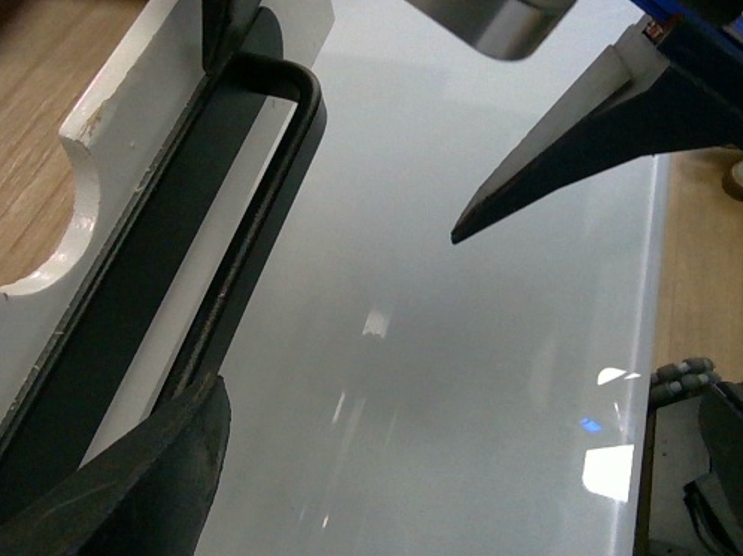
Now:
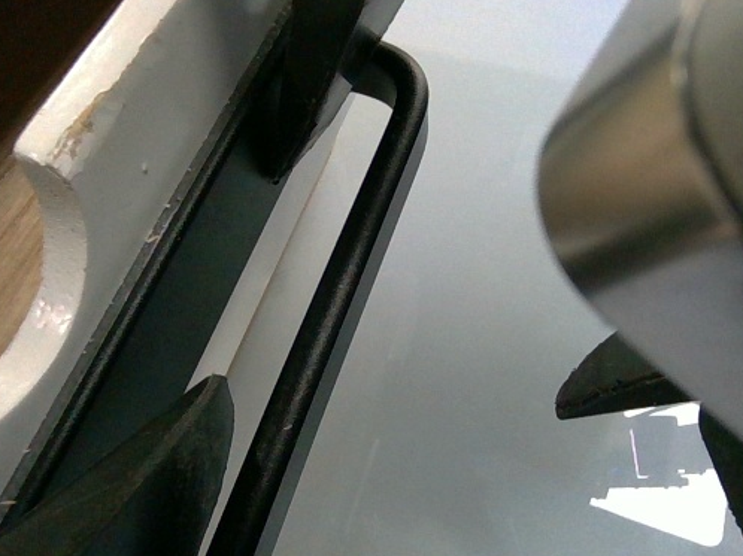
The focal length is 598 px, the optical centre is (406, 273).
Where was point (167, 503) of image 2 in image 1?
on the gripper
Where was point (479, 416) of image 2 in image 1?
[331, 325]
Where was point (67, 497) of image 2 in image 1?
on the gripper
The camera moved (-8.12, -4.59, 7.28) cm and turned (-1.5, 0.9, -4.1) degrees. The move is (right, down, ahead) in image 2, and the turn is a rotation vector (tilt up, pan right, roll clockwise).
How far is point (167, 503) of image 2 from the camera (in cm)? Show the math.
In image 1: it moves with the camera, so can't triangulate
Depth ~ 8.0 cm
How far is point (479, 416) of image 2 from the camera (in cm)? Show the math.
In image 1: (331, 325)
Lens distortion: small
With the camera's turn undone = (331, 325) rotated by (1.5, -0.9, 4.1) degrees = (319, 304)
Parallax in x = 319 - 479 = -160 px
Pixels from centre = 319 - 406 = -87 px
Depth = (focal length * move right - pixels from centre * move ahead) / parallax = (598 * (-8.12) - (-87) * 7.28) / (-160) = (-4855.76 - (-633.36)) / (-160) = -4222.4 / (-160) = 26.4 cm
